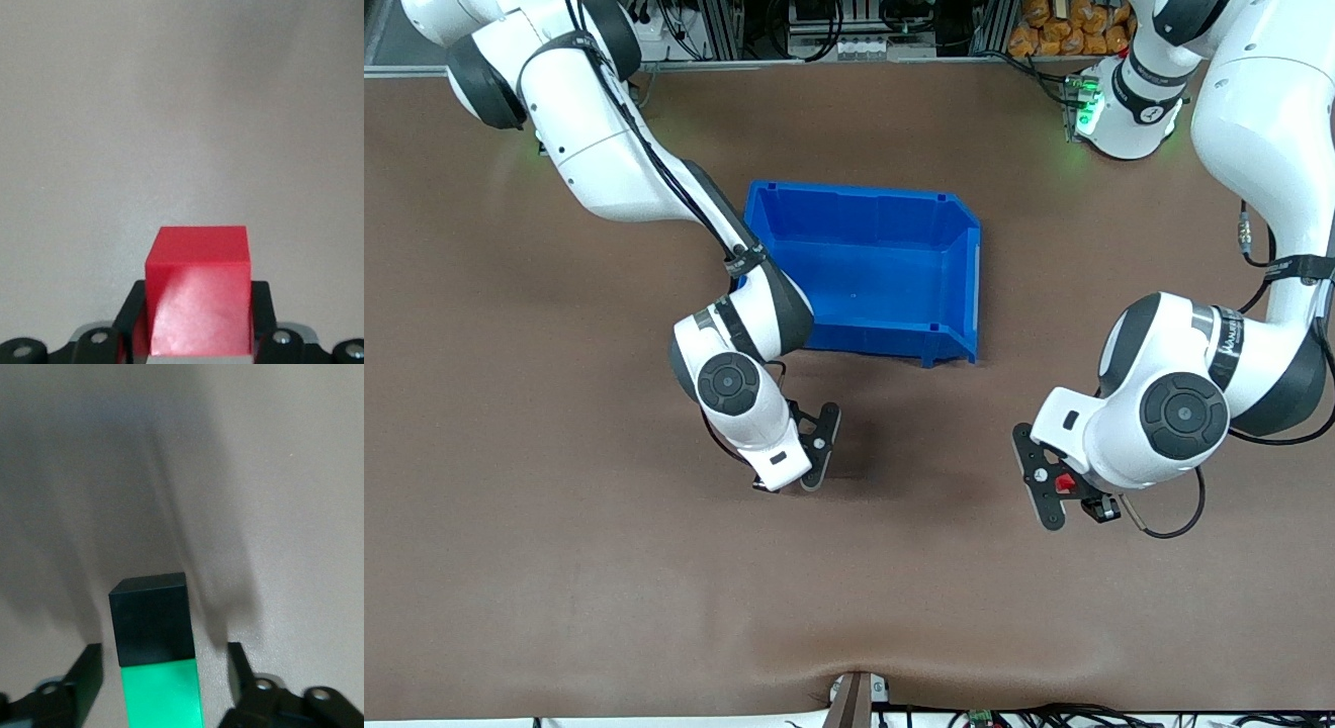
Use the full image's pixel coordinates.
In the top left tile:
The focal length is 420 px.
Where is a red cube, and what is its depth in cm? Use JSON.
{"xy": [199, 292], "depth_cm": 13.7}
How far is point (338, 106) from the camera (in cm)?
32.0
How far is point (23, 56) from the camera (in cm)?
30.8
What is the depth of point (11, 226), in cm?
33.5
